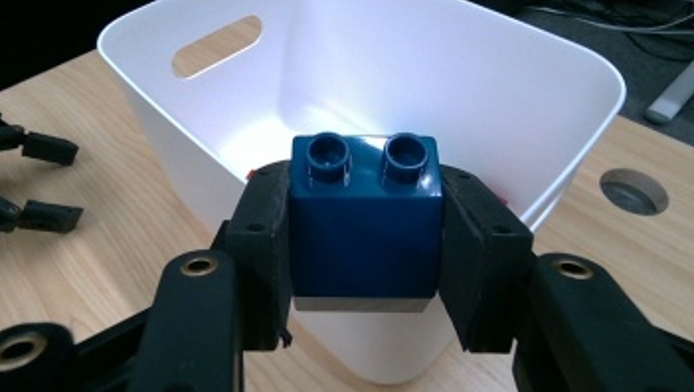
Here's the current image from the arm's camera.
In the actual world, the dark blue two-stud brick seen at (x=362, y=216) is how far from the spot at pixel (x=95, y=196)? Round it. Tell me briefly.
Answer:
Close to 35 cm.
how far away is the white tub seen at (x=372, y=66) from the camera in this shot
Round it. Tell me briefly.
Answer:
Depth: 34 cm.
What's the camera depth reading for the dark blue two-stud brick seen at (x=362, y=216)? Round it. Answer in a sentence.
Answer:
It's 9 cm away.
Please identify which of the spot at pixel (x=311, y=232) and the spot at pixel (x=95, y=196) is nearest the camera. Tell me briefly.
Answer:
Going with the spot at pixel (x=311, y=232).
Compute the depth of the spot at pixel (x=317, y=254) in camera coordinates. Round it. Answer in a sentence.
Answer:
I'd say 10 cm.
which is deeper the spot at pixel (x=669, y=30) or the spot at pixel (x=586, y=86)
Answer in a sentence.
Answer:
It would be the spot at pixel (x=669, y=30).
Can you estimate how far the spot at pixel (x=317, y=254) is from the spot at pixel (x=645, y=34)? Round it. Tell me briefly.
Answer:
Close to 200 cm.
